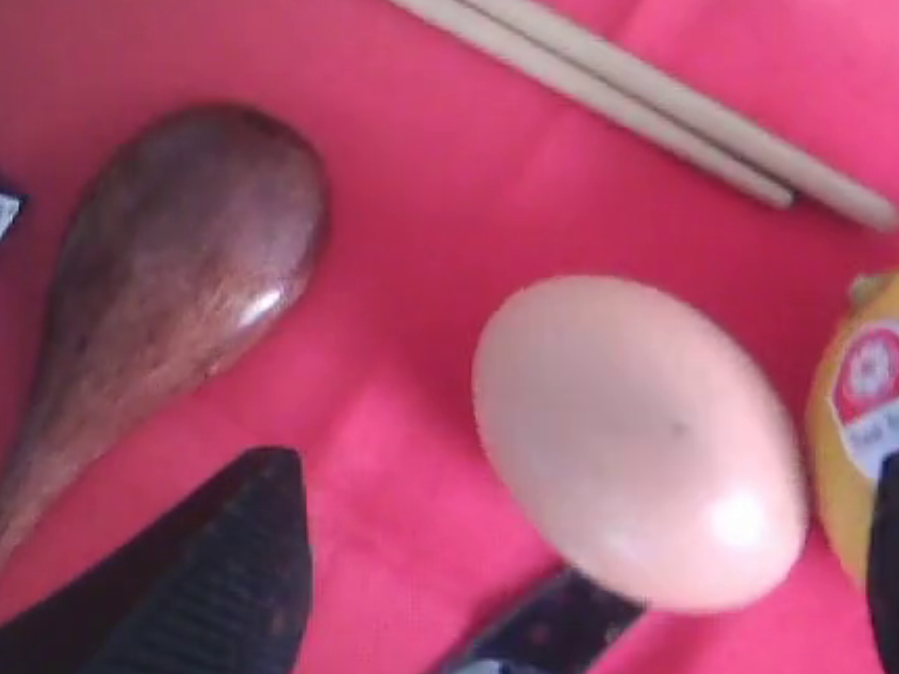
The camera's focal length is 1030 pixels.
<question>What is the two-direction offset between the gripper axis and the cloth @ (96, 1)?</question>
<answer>left: 8.9 cm, up: 4.8 cm</answer>
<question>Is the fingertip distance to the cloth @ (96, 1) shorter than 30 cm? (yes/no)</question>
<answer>yes</answer>
